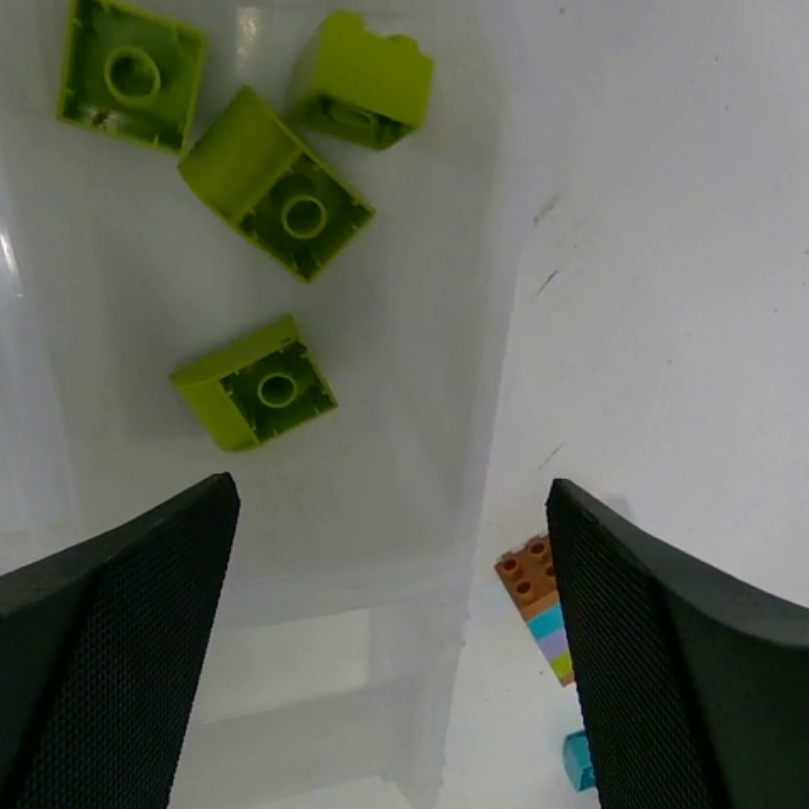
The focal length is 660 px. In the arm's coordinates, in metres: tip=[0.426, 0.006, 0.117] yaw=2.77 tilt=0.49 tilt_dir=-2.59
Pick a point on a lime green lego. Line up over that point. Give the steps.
Lime green lego: pixel (135, 63)
Where the gripper would land: (310, 322)
Gap right in the image ≈ -0.044 m
Gap up in the image ≈ 0.085 m
Image right, in the arm's axes = (cos(yaw), sin(yaw)) = (cos(2.77), sin(2.77)) = (-0.932, 0.363)
Image up, in the arm's axes = (-sin(yaw), cos(yaw)) = (-0.363, -0.932)
Move = gap right × image right + gap up × image up = -0.044 × (-0.932, 0.363) + 0.085 × (-0.363, -0.932) = (0.010, -0.095) m
Goal = tip + move = (0.426, 0.006) + (0.010, -0.095) = (0.436, -0.089) m
Length of the move = √(0.010² + (-0.095)²) = 0.096 m
Already lined up (within 0.02 m)? 0.096 ≥ 0.02, so no
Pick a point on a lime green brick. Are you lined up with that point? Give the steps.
Lime green brick: pixel (359, 85)
Where the gripper would land: (310, 322)
Gap right in the image ≈ 0.013 m
Gap up in the image ≈ 0.079 m
Image right, in the arm's axes = (cos(yaw), sin(yaw)) = (cos(2.77), sin(2.77)) = (-0.932, 0.363)
Image up, in the arm's axes = (-sin(yaw), cos(yaw)) = (-0.363, -0.932)
Move = gap right × image right + gap up × image up = 0.013 × (-0.932, 0.363) + 0.079 × (-0.363, -0.932) = (-0.041, -0.069) m
Goal = tip + move = (0.426, 0.006) + (-0.041, -0.069) = (0.385, -0.063) m
Length of the move = √((-0.041)² + (-0.069)²) = 0.080 m
Lined up (within 0.02 m)? 0.080 ≥ 0.02, so no
